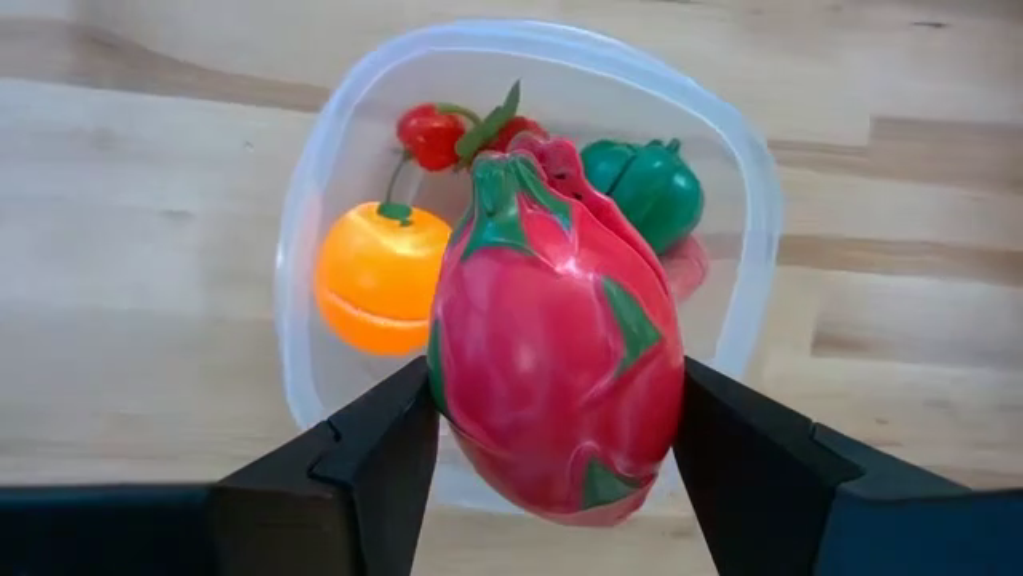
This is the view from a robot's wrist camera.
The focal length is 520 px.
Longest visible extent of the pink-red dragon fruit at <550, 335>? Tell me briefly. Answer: Approximately 6.3 centimeters.
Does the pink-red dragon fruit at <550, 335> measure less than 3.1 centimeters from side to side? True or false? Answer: False
